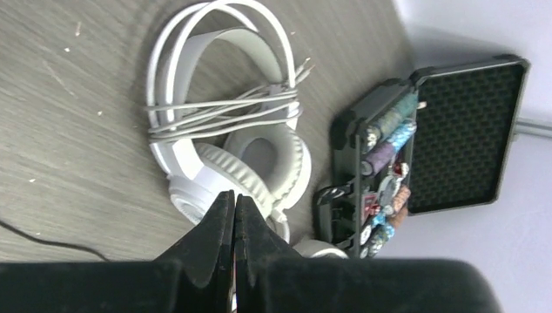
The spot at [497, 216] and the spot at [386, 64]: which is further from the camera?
the spot at [497, 216]
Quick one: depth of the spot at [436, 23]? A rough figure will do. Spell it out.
seven hundred twenty-eight millimetres
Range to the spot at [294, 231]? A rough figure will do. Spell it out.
six hundred eleven millimetres
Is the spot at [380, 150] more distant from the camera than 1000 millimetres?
no
